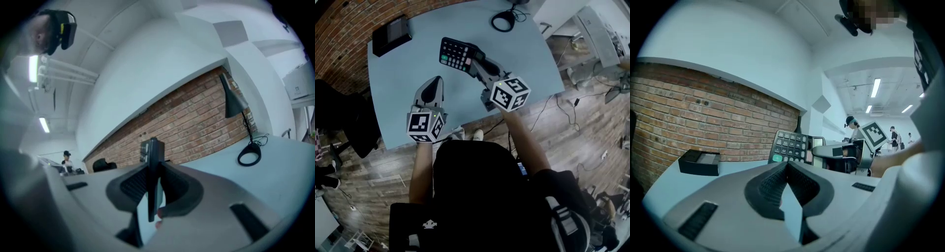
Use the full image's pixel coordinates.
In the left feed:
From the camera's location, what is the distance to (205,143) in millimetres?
557

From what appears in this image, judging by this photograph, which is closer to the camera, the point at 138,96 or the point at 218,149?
the point at 218,149

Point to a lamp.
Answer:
(236, 105)

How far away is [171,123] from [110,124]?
80.0 cm

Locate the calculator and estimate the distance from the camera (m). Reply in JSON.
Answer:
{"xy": [153, 152], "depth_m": 0.095}

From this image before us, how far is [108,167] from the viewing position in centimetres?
86.3

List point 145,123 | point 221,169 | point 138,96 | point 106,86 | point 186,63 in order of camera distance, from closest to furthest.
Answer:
point 221,169 → point 186,63 → point 138,96 → point 145,123 → point 106,86

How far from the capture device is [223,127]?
49.1cm

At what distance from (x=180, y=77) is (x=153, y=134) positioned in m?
0.586

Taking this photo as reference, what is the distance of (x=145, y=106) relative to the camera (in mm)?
701

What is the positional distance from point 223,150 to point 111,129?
1.242 metres

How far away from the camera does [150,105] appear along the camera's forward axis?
77.5 centimetres

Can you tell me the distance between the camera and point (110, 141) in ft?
3.739

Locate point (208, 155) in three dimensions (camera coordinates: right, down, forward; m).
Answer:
(0.435, 0.257, 0.545)

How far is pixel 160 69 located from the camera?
0.570 m

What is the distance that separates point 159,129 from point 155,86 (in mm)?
410

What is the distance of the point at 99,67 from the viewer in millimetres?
1173

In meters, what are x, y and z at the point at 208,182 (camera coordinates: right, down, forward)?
(0.043, 0.049, 0.047)

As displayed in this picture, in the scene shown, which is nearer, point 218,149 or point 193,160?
point 218,149
